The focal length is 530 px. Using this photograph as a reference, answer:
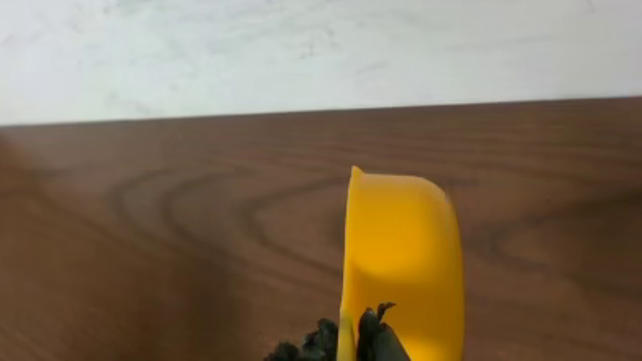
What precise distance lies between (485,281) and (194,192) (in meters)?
0.284

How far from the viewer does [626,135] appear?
298 millimetres

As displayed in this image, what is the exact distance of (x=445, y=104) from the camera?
38.4 cm

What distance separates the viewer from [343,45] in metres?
0.376

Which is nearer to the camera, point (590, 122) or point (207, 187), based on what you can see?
point (590, 122)

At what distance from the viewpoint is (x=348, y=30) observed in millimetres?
360

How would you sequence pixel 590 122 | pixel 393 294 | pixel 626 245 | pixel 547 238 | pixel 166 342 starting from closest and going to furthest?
pixel 393 294
pixel 626 245
pixel 547 238
pixel 590 122
pixel 166 342

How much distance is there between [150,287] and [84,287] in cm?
9.1

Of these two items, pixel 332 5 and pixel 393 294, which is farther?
pixel 332 5

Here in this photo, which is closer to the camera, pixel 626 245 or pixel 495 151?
pixel 626 245

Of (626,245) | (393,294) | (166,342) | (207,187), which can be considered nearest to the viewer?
(393,294)

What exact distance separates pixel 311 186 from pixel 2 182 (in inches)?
21.26

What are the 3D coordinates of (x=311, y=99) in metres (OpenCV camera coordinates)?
(-0.008, -0.068, 0.450)

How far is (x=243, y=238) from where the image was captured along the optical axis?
16.29 inches

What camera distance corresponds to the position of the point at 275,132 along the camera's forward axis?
474 mm

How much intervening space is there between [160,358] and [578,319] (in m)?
0.282

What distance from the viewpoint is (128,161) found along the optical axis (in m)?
0.584

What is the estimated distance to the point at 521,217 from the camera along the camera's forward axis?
0.991 ft

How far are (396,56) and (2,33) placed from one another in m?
0.460

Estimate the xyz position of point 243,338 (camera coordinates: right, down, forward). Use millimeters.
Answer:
(-51, 106, 357)

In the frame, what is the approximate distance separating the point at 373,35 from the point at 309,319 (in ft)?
0.625

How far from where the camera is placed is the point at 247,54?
16.99 inches

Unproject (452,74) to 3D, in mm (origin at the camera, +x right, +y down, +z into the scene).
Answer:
(89, -71, 358)
